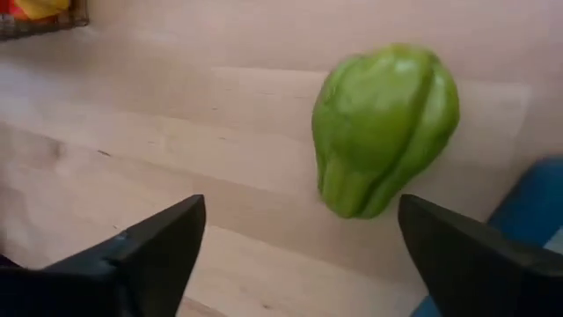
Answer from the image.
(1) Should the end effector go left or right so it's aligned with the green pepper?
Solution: right
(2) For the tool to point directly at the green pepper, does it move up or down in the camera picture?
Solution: up
